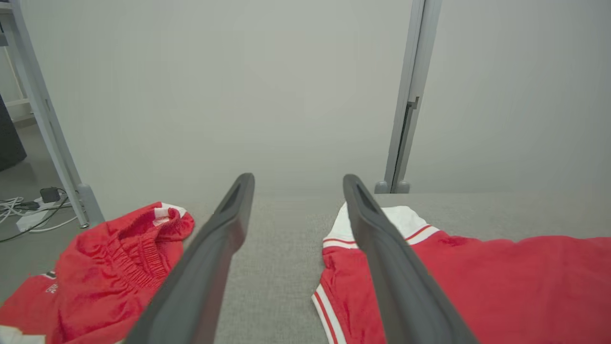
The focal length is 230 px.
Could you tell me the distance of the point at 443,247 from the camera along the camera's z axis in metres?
0.29

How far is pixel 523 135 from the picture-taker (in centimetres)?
68.7

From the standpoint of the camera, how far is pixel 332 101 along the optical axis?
63.6 centimetres

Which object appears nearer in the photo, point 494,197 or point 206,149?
point 494,197

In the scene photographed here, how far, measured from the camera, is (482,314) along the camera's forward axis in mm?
219

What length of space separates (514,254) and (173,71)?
0.76 meters

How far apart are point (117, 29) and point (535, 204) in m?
0.98

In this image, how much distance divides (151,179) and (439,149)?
0.90m

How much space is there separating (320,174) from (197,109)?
1.307 ft

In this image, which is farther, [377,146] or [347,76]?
[377,146]

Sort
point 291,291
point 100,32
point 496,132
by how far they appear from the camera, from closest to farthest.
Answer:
point 291,291 < point 100,32 < point 496,132

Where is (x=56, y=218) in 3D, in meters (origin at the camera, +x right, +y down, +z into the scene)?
(-1.097, 0.226, 0.968)

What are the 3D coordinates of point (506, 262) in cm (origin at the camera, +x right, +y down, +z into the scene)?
(23.8, 11.3, 26.7)

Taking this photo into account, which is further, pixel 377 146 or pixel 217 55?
pixel 377 146

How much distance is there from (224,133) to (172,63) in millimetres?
218

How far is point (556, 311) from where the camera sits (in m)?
0.21

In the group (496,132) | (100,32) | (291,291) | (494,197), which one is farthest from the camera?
(496,132)

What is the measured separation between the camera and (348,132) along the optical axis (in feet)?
2.21

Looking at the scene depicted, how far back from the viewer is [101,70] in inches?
23.03

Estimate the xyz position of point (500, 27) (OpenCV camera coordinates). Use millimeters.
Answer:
(496, -355, 564)

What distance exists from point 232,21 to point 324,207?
1.616 feet

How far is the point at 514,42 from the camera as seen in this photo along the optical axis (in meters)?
0.58

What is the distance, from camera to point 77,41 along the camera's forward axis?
0.55 meters
